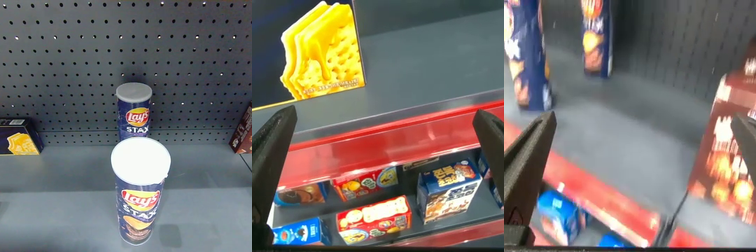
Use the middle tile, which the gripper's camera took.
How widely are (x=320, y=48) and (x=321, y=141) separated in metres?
0.08

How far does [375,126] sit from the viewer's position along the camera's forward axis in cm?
20.3

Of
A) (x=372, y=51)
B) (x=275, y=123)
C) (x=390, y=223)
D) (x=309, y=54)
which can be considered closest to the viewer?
(x=275, y=123)

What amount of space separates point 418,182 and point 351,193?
17.8 centimetres

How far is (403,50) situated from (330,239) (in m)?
0.41

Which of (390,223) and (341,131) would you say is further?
(390,223)

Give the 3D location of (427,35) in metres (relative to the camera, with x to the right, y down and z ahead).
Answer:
(0.057, -0.105, 0.269)

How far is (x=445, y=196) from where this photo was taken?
42.4 centimetres

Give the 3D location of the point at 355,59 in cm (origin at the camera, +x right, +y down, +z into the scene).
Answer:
(-1.9, -5.7, 19.7)

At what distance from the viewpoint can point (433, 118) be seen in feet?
0.68

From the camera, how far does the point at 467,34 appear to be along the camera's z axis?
0.869ft

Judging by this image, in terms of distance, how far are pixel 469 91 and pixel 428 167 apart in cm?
29.4

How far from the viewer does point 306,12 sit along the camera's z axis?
0.525ft

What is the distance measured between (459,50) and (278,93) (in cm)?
18.9

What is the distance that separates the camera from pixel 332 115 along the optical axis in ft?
0.66

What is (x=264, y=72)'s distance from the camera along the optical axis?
0.19 meters

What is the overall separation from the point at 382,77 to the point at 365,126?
58 mm

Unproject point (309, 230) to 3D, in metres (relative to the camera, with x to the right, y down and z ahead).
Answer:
(-0.133, 0.201, 0.431)

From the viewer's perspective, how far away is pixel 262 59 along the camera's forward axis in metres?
0.18

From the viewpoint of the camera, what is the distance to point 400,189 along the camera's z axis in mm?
547

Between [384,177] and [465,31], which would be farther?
[384,177]

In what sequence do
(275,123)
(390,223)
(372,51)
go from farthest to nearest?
(390,223) > (372,51) > (275,123)

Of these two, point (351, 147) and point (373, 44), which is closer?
point (351, 147)
